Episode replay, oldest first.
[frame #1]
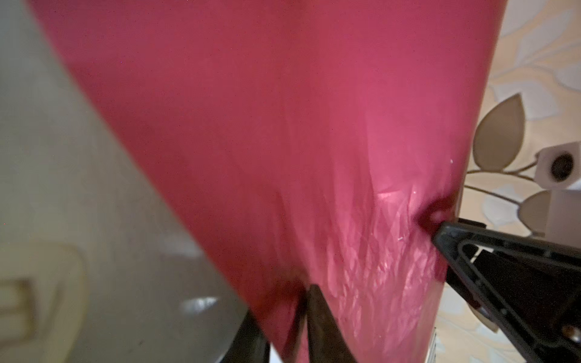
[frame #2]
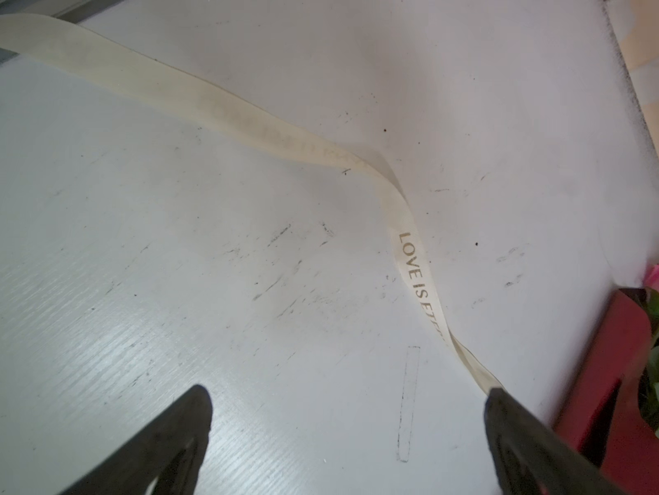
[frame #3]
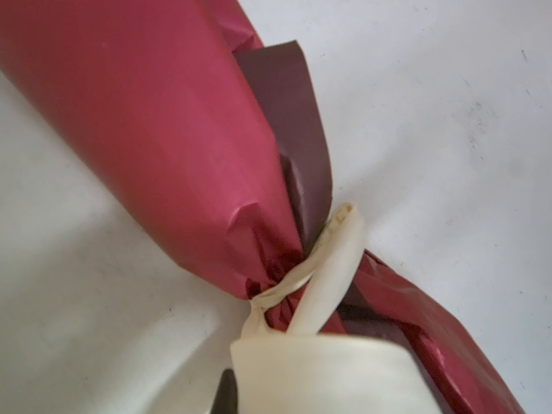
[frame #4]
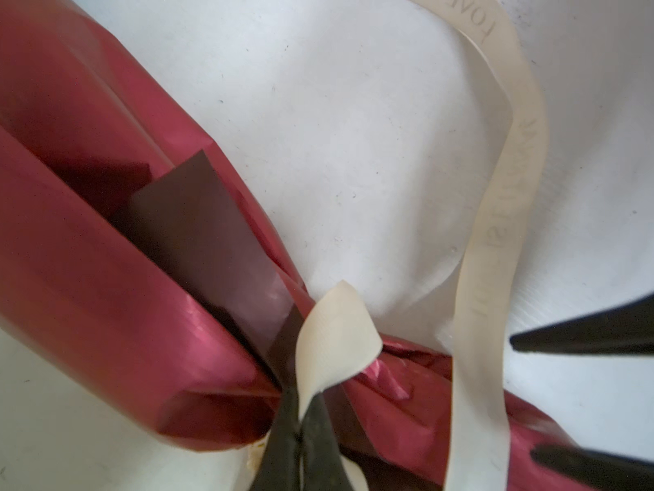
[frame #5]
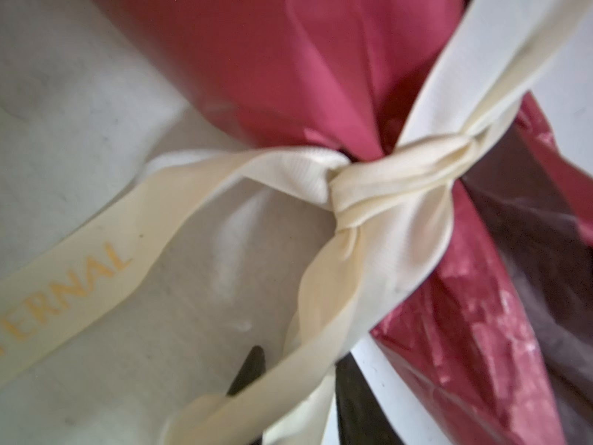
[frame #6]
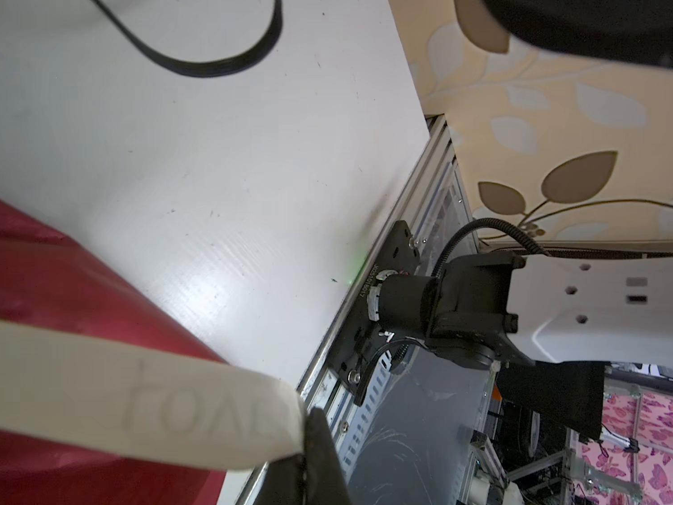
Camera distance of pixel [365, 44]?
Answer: 13.2 inches
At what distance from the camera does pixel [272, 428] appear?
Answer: 3.0 inches
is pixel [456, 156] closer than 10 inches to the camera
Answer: No
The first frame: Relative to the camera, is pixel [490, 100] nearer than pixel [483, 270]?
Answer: No
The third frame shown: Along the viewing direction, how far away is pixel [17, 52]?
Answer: 3.9 inches
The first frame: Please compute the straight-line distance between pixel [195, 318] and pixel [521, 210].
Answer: 18.5 inches
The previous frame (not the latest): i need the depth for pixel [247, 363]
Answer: 3.3 inches
